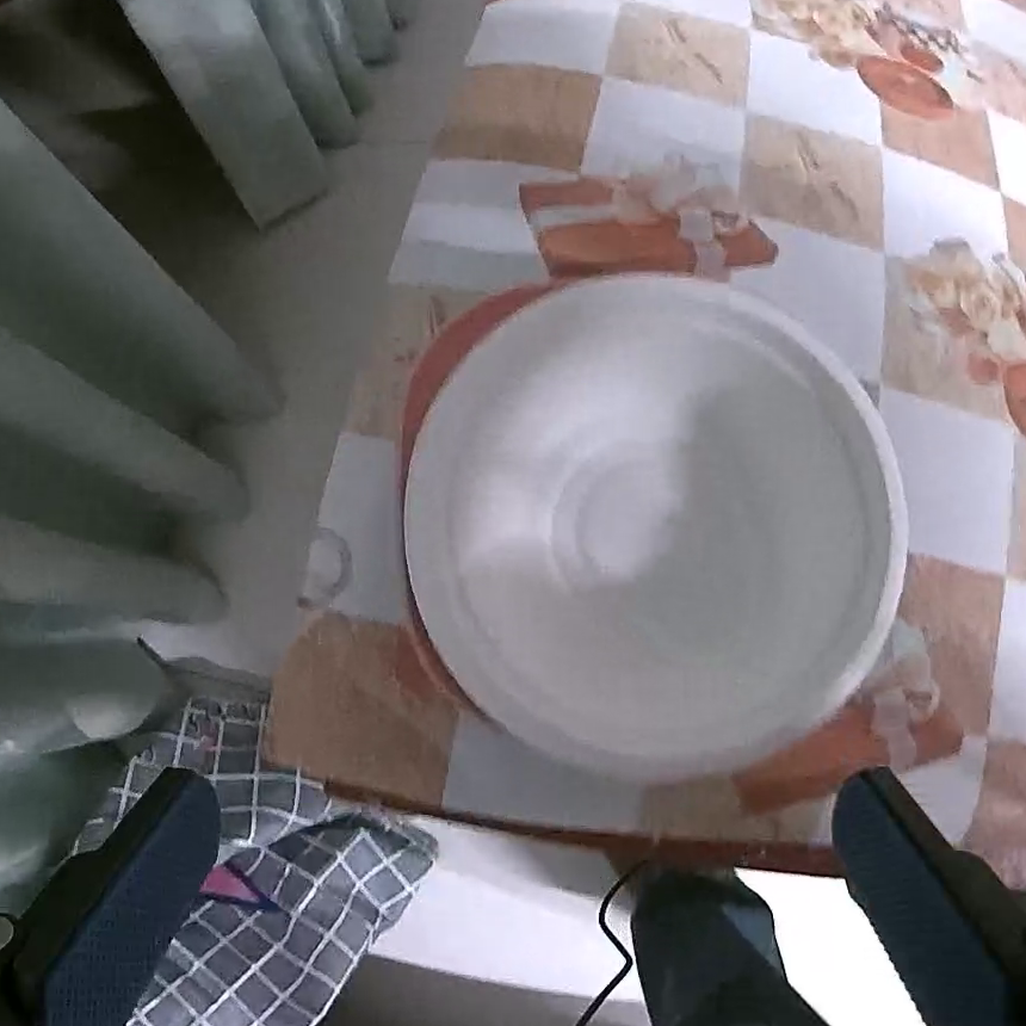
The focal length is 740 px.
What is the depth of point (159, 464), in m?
0.639
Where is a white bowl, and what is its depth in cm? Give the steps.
Location: (659, 510)
Edge pixels: (614, 276), (695, 776)
Size in pixels = √((695 - 614)² + (776 - 276)²) = 507 px
Physical size ≈ 14.5 cm
Depth = focal length × physical size / size in pixels = 740 × 14.5 / 507 = 21.2 cm
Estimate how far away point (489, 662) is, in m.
0.197
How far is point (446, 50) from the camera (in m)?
0.891
